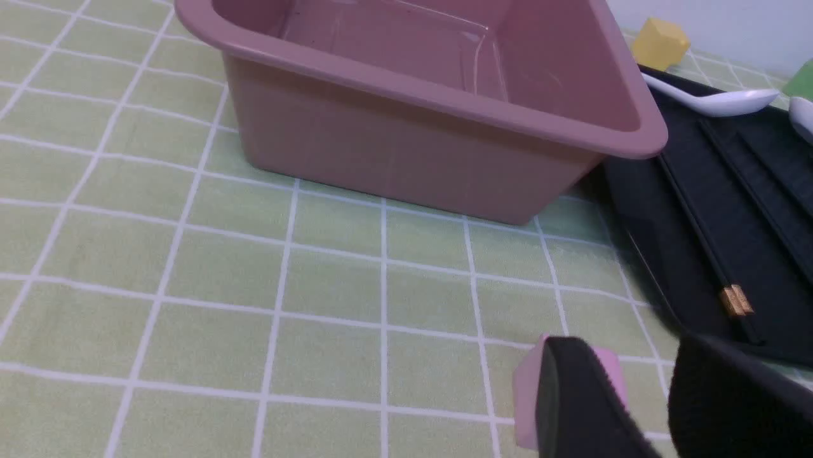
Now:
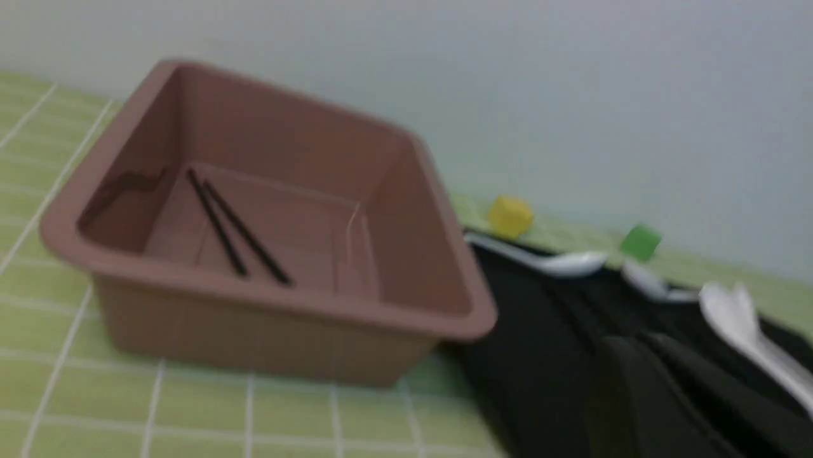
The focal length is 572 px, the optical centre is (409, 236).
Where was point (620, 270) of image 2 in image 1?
[789, 109]
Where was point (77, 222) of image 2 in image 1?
[212, 1]
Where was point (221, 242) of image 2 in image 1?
hidden
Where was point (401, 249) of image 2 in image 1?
[542, 70]
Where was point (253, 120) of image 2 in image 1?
out of view
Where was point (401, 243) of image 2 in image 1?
[541, 63]
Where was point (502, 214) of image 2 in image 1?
[650, 43]
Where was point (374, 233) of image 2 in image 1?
[506, 59]
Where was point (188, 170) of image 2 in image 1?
out of view
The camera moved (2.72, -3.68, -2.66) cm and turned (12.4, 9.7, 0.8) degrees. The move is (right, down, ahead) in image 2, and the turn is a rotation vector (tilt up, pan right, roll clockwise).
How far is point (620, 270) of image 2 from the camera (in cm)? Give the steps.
In image 1: (789, 109)
Lens distortion: small
Corrected for the turn = (789, 109) rotated by (-12.4, -9.7, -0.8) degrees = (655, 236)
Parallax in x = 655 - 620 = 35 px
Pixels from centre = 655 - 409 = 246 px
Depth = (focal length * move right - pixels from centre * move ahead) / parallax = (572 * 2.72 - 246 * (-2.66)) / 35 = (1555.84 - (-654.36)) / 35 = 2210.2 / 35 = 63.1 cm
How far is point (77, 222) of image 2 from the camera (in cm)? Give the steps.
In image 1: (212, 1)
Lens distortion: small
Corrected for the turn = (212, 1) rotated by (-12.4, -9.7, -0.8) degrees = (110, 128)
Parallax in y = 128 - 222 = -94 px
Pixels from centre = 128 - 236 = -108 px
Depth = (focal length * move down - pixels from centre * move ahead) / parallax = (572 * (-3.68) - (-108) * (-2.66)) / (-94) = (-2104.96 - 287.28) / (-94) = -2392.24 / (-94) = 25.4 cm
